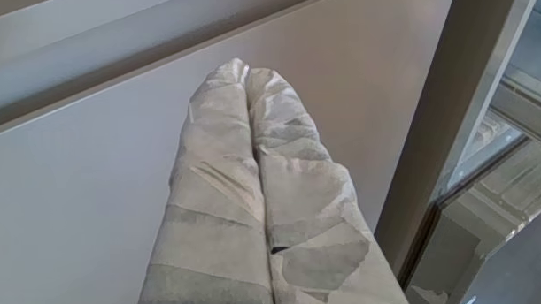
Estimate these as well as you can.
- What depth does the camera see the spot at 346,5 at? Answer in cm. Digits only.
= 32.3
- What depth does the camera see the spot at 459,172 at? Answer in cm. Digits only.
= 56.7
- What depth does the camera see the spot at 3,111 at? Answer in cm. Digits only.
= 22.5
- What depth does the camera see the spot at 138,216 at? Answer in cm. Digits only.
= 32.2
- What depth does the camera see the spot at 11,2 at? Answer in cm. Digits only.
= 20.0
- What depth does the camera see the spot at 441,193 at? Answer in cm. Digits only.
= 57.9
